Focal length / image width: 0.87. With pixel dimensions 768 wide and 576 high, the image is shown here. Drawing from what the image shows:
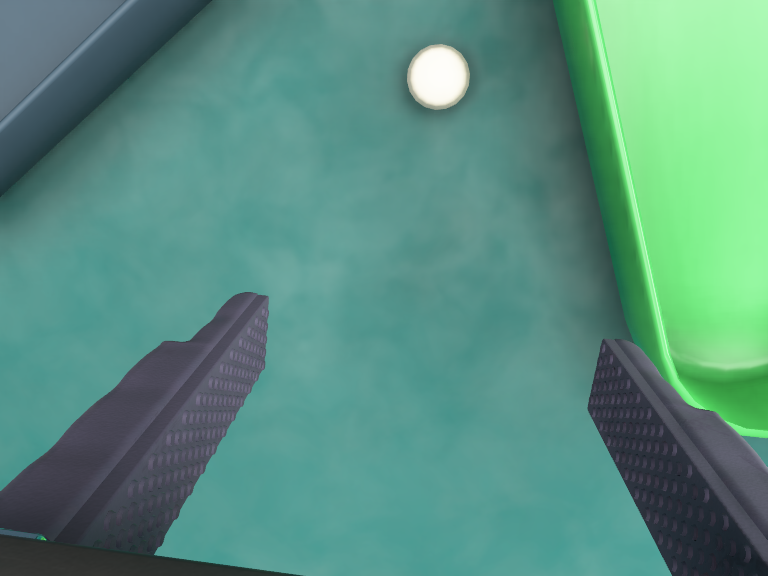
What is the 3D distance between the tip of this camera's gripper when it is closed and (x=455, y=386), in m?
0.120

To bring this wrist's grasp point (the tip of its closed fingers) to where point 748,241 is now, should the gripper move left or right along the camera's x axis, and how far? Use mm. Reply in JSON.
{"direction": "right", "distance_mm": 143}

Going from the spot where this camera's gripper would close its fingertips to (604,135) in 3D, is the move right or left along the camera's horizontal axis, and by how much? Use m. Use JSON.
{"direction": "right", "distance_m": 0.066}

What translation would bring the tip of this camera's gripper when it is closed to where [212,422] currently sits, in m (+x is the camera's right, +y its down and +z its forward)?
(-0.054, 0.011, -0.051)

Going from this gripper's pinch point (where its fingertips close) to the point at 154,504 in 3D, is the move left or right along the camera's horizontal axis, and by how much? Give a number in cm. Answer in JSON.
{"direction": "left", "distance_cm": 5.5}

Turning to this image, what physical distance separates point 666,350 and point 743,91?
0.112 m

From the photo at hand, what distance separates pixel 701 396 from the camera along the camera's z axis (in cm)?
28.0

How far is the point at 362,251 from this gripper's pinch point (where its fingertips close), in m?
0.109

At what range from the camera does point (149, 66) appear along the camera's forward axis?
0.291m

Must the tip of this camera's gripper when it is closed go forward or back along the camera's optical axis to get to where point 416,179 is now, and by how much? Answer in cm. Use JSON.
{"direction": "forward", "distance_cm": 9.0}

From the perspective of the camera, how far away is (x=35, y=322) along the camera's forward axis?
1.072ft

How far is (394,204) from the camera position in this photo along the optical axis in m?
0.300

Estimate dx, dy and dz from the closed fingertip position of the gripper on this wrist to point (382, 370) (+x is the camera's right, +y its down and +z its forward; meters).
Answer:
(-0.015, 0.020, 0.115)

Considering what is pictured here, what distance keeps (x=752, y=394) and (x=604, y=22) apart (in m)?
0.168

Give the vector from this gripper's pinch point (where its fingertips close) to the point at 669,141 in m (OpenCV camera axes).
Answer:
(0.105, -0.081, 0.074)

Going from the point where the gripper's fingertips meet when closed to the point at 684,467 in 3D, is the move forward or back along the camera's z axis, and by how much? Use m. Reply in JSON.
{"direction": "back", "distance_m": 0.071}

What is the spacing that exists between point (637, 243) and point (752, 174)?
0.080 meters

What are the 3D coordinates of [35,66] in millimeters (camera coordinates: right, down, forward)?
(-149, -95, 290)

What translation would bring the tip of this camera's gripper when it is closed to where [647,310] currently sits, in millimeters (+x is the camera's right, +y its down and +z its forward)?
(86, -11, 48)

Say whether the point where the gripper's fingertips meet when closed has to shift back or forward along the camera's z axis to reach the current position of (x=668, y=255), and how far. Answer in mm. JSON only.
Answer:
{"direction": "forward", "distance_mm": 87}
